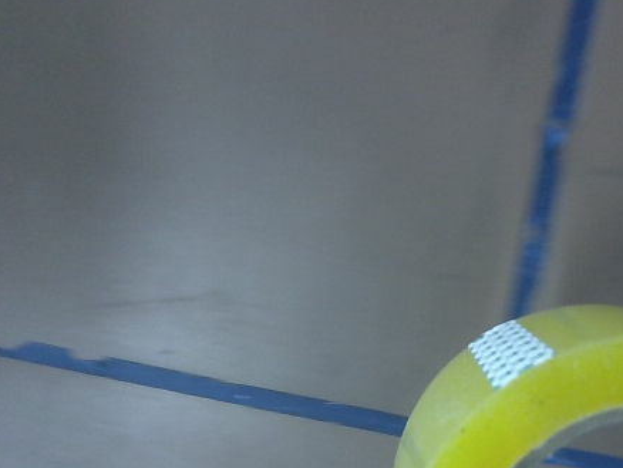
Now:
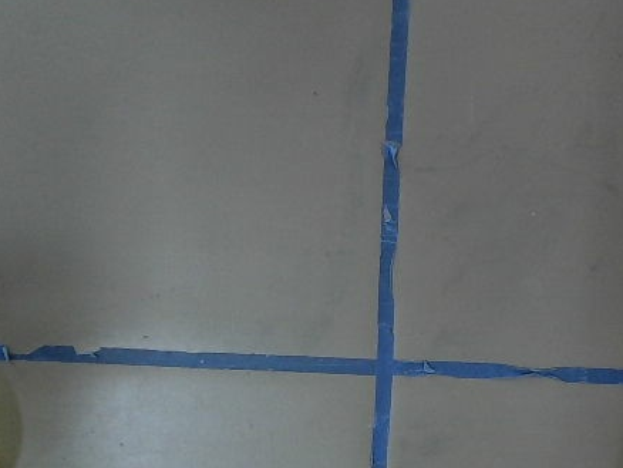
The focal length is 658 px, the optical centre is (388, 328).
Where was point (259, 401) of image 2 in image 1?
[280, 456]
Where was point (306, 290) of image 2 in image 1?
[364, 322]
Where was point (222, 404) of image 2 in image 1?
[230, 451]
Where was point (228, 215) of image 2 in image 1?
[267, 199]
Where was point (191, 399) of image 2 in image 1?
[190, 437]
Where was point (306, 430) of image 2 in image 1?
out of view
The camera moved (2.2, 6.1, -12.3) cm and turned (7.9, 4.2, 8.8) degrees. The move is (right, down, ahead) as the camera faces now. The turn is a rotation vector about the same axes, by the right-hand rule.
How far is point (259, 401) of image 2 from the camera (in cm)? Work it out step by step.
Same point in image 1: (280, 456)
Lens distortion: small
With the camera's turn undone = (280, 456) rotated by (-7.9, -4.2, -8.8) degrees = (254, 576)
Shift in y = 576 - 401 = 175 px
Pixels from centre = 576 - 328 = 248 px
Depth = (focal length · move down - pixels from centre · move ahead) / shift = (658 · 6.1 - 248 · (-12.3)) / 175 = (4013.8 - (-3050.4)) / 175 = 7064.2 / 175 = 40.4 cm
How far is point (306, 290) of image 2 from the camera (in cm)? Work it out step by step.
Same point in image 1: (364, 322)
Lens distortion: small
With the camera's turn undone = (364, 322) rotated by (-7.9, -4.2, -8.8) degrees = (322, 421)
Shift in y = 421 - 290 = 131 px
Pixels from centre = 421 - 328 = 93 px
Depth = (focal length · move down - pixels from centre · move ahead) / shift = (658 · 6.1 - 93 · (-12.3)) / 131 = (4013.8 - (-1143.9)) / 131 = 5157.7 / 131 = 39.4 cm
